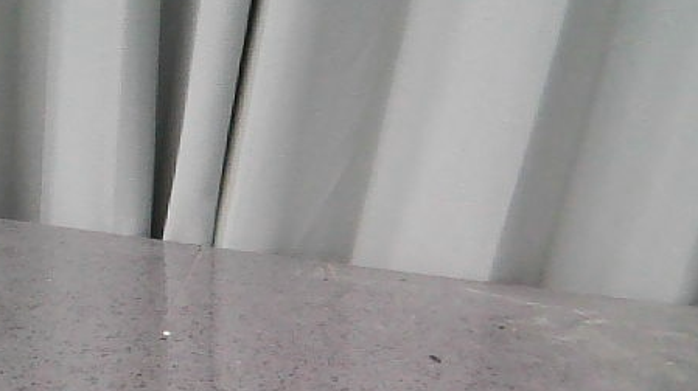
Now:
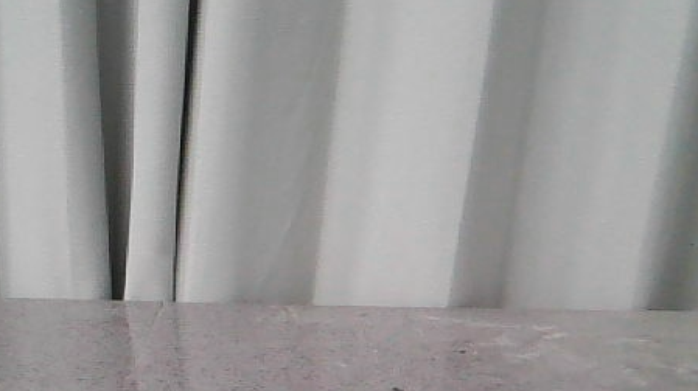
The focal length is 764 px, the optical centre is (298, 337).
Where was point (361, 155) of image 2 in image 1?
[418, 116]
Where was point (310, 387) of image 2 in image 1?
[346, 345]
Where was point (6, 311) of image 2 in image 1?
[46, 237]
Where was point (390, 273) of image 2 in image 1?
[434, 241]
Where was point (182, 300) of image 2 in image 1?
[221, 245]
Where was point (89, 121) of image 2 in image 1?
[146, 53]
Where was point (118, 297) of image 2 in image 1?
[158, 236]
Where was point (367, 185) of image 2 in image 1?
[421, 148]
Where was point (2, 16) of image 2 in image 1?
out of view
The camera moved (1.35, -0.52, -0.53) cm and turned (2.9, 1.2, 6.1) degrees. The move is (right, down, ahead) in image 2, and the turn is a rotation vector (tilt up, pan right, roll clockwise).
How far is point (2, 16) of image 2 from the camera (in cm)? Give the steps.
Match in image 1: out of view, so can't triangulate
Depth by eye ≈ 57.9 cm
